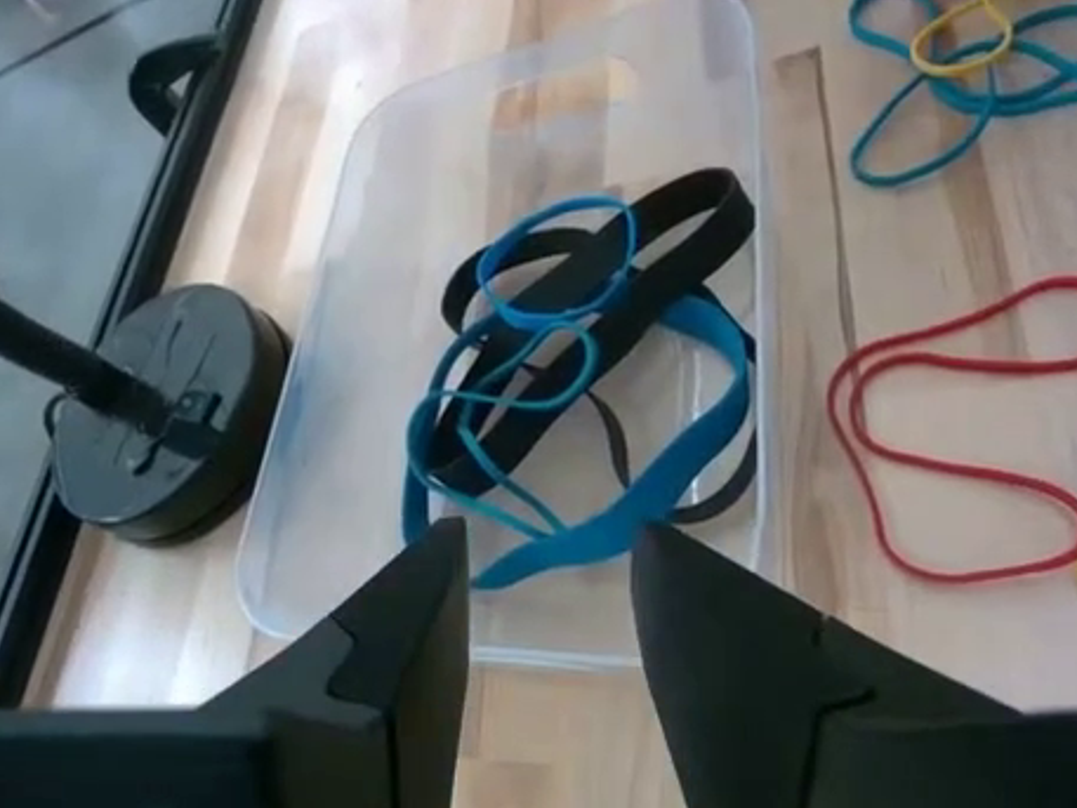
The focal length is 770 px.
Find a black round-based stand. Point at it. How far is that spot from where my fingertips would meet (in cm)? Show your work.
Where the fingertips would meet: pixel (553, 553), depth ≈ 11.0 cm
Black round-based stand: pixel (154, 486), depth ≈ 32.3 cm
Ahead = object depth - fingertip depth = 32.3 - 11.0 = 21.3 cm
Right of the fingertips ≈ -14.9 cm
Down from the fingertips ≈ 0.9 cm
Total distance = √(ahead² + right² + down²) = √(21.3² + (-14.9)² + 0.9²) = 26.0 cm
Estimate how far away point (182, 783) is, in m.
0.035
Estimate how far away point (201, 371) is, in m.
0.342
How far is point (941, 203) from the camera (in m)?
0.245
